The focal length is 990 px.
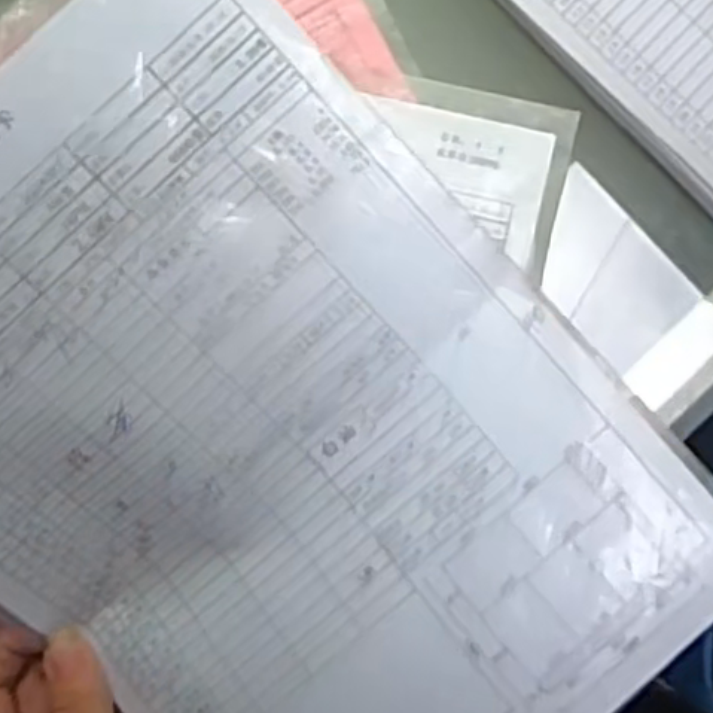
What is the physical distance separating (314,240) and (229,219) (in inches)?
1.16

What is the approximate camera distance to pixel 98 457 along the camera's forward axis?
1.130ft

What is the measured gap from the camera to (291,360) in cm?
34.7

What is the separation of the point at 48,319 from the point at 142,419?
0.047m

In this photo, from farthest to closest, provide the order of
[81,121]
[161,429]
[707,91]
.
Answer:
[707,91]
[161,429]
[81,121]

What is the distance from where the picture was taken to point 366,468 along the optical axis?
1.179 ft

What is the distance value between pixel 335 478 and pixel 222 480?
0.040 metres

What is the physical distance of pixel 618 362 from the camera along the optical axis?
408 millimetres

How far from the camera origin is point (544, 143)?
389 mm

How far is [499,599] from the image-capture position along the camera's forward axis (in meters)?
0.352

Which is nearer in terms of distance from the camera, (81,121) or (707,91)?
(81,121)

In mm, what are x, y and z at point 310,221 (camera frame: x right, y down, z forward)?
(-16, -46, 333)

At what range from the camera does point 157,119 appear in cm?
31.4

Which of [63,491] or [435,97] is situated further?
[435,97]

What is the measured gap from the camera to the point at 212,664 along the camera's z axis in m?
0.366

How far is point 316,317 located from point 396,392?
0.129ft

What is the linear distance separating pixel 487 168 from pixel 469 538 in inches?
5.61

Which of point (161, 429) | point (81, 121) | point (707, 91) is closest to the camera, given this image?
point (81, 121)

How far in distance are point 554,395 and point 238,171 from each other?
0.132 m

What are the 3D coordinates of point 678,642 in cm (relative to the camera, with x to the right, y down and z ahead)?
(10.8, 9.5, 35.2)

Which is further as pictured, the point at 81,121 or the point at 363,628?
the point at 363,628

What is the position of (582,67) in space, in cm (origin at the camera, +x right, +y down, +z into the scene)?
(8.8, -11.3, 37.7)

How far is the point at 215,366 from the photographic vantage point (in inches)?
13.50
